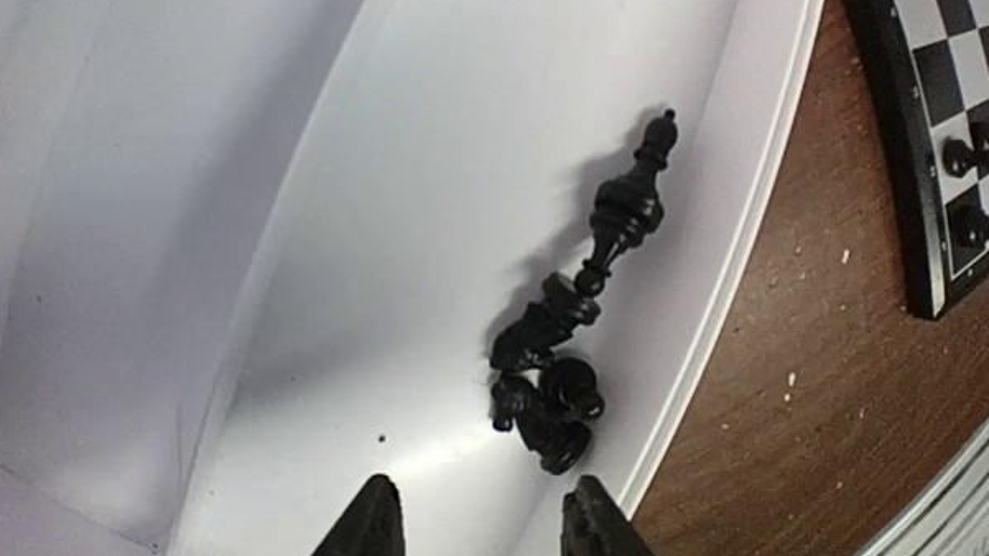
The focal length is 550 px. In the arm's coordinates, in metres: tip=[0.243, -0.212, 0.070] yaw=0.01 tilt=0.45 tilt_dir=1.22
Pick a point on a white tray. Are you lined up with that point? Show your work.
White tray: at (196, 298)
Going straight down, the gripper lands at: (447, 400)
Offset right in the picture ≈ -0.070 m
Offset up in the picture ≈ 0.029 m
Picture right, in the arm's axes = (cos(yaw), sin(yaw)) = (cos(0.01), sin(0.01)) = (1.000, 0.010)
Picture up, in the arm's axes = (-sin(yaw), cos(yaw)) = (-0.010, 1.000)
Move = offset right × picture right + offset up × picture up = -0.070 × (1.000, 0.010) + 0.029 × (-0.010, 1.000) = (-0.070, 0.028) m
Target = tip + move = (0.243, -0.212) + (-0.070, 0.028) = (0.173, -0.184) m
Distance to move = √((-0.070)² + 0.028²) = 0.075 m
Lined up (within 0.02 m)? 0.075 ≥ 0.02, so no
